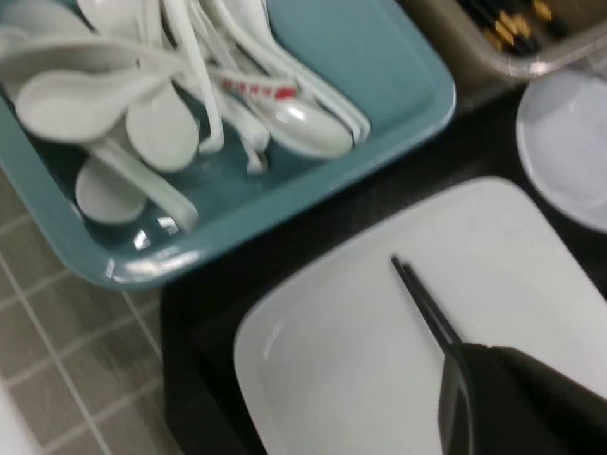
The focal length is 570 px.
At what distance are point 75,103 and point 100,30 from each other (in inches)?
2.44

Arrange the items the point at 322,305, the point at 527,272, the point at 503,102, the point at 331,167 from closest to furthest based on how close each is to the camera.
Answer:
the point at 331,167
the point at 322,305
the point at 527,272
the point at 503,102

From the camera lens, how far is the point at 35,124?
280 millimetres

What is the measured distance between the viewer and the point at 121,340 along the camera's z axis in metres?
0.297

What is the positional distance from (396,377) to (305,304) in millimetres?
66

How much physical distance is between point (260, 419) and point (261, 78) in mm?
197

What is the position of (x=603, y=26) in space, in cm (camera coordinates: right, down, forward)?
(19.2, -12.9, 37.9)

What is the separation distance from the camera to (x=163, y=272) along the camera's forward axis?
23.0 cm

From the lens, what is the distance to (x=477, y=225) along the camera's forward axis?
0.377 m

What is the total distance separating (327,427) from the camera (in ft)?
0.993

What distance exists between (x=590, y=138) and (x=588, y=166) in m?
0.026

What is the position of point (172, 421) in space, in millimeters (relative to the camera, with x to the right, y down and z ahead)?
(-64, 95, 277)

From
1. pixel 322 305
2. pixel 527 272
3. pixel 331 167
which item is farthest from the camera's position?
pixel 527 272

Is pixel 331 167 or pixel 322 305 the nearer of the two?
pixel 331 167

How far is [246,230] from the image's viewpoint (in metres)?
0.249

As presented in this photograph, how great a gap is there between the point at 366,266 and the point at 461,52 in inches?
5.47

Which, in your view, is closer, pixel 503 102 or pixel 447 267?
pixel 447 267

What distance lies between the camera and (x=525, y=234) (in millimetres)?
382

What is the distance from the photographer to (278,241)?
0.341 meters

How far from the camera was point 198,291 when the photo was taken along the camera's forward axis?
1.031ft

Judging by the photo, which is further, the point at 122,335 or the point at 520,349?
the point at 520,349

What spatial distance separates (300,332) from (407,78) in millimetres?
157

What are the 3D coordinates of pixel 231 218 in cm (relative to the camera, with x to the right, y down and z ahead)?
(-3.2, -0.4, 25.0)
